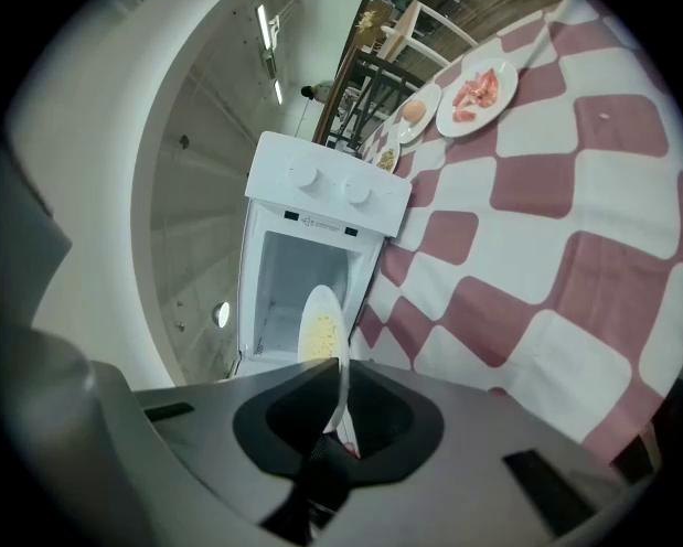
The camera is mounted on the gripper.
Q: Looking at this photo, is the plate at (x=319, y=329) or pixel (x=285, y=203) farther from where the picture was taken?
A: Comparing the plate at (x=319, y=329) with pixel (x=285, y=203), the object at greater depth is pixel (x=285, y=203).
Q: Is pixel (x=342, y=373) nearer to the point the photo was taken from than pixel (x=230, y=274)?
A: Yes
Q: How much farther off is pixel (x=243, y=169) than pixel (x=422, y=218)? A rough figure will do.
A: The distance from the camera to pixel (x=243, y=169) minus the distance to pixel (x=422, y=218) comes out to 3.4 m.
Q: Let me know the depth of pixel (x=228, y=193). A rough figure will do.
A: Pixel (x=228, y=193) lies at roughly 3.5 m from the camera.
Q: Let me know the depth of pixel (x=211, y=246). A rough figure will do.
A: The distance between the lens and pixel (x=211, y=246) is 3.3 m.
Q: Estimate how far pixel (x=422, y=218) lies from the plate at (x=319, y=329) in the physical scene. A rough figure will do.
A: The vector from the plate at (x=319, y=329) to pixel (x=422, y=218) has a length of 0.2 m.
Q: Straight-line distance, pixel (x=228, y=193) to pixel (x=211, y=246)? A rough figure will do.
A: The real-world distance between pixel (x=228, y=193) and pixel (x=211, y=246) is approximately 1.4 m.
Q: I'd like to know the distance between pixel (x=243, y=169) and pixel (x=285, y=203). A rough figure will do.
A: Taking depth into account, pixel (x=243, y=169) and pixel (x=285, y=203) are 5.1 m apart.
